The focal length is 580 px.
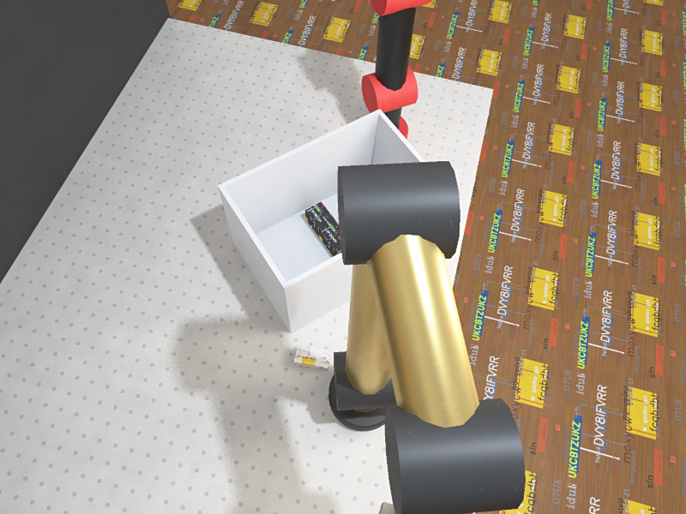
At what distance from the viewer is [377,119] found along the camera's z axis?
1229 millimetres

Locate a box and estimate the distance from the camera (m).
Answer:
(312,357), 1.162 m

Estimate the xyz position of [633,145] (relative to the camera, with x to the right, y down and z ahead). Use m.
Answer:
(1.149, -0.443, 2.283)

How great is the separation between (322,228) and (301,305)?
0.758ft

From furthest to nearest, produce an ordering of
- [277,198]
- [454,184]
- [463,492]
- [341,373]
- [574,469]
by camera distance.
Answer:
[574,469] > [277,198] > [341,373] > [454,184] > [463,492]

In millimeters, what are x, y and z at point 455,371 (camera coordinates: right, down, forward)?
(107, 109, 547)

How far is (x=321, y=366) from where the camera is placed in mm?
1154

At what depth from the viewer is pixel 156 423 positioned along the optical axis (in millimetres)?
1112

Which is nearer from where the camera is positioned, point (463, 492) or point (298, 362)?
point (463, 492)

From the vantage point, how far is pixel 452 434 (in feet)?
1.730

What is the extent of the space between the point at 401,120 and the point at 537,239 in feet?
2.851

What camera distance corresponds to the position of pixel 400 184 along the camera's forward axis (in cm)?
56.3

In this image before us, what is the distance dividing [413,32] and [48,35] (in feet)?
5.676

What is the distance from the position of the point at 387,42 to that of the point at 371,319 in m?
0.676

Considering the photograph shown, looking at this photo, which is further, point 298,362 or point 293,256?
point 293,256

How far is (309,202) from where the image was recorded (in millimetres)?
1341

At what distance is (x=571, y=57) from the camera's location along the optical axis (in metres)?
2.509

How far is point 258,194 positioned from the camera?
47.21 inches
